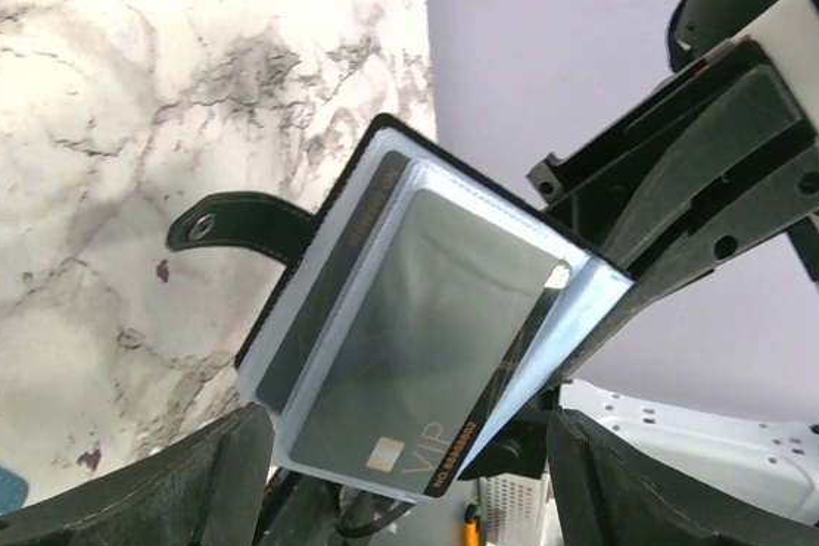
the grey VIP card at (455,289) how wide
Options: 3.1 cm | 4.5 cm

4.5 cm

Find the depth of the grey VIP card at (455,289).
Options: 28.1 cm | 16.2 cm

16.2 cm

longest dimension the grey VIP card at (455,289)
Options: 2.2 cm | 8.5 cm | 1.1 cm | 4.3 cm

8.5 cm

